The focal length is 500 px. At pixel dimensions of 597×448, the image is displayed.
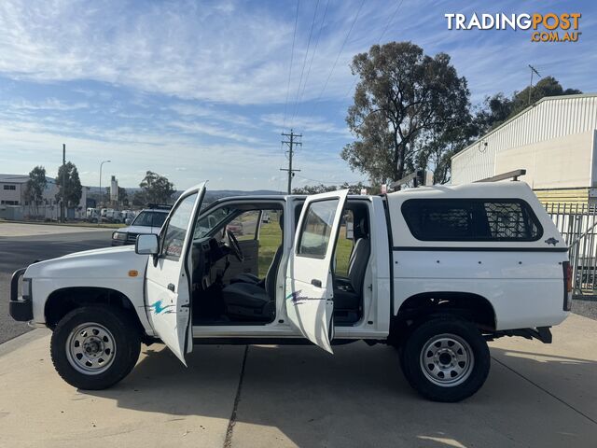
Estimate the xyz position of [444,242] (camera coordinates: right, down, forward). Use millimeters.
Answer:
(1367, 170, 4703)

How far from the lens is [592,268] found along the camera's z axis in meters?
10.9

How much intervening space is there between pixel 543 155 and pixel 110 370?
18.4 m

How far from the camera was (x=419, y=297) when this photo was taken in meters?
4.75

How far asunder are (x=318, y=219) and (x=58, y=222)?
200 feet

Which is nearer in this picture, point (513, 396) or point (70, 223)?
point (513, 396)

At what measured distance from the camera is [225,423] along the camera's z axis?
4148mm

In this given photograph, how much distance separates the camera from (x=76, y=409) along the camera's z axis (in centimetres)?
437

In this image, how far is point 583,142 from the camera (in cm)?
1631

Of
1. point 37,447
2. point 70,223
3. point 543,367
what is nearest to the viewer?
point 37,447

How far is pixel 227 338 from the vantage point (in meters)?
4.85

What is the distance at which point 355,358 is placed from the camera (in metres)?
6.13

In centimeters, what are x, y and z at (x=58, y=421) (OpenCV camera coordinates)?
(-197, 162, 413)

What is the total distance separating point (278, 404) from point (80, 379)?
189cm

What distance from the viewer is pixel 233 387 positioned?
495cm

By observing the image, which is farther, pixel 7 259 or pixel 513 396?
pixel 7 259

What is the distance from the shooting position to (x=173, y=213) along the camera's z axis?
509 centimetres

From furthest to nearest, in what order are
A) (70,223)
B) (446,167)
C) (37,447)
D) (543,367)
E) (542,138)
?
(70,223) → (446,167) → (542,138) → (543,367) → (37,447)

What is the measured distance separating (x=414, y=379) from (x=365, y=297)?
2.93 ft

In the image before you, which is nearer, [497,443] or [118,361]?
[497,443]

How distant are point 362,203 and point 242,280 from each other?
5.49 ft

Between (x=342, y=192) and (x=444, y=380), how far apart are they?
207 cm

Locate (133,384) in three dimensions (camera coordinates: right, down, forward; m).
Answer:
(-1.64, 1.59, 4.99)
